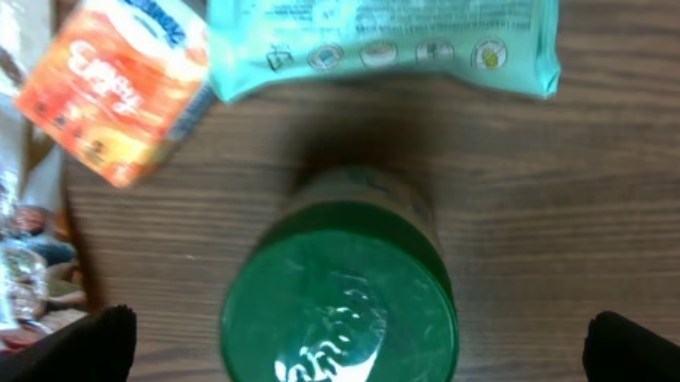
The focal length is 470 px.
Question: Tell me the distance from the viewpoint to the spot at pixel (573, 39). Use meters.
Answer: The depth is 0.179 meters.

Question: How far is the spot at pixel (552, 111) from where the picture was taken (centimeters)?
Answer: 18.6 centimeters from the camera.

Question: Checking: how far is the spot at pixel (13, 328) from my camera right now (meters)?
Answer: Estimated at 0.207 meters.

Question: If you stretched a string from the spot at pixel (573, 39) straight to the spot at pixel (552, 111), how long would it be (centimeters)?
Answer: 2.9 centimeters

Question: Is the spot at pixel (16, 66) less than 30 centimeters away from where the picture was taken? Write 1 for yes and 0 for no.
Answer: 1

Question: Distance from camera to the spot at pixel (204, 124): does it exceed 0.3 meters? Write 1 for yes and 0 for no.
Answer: 0

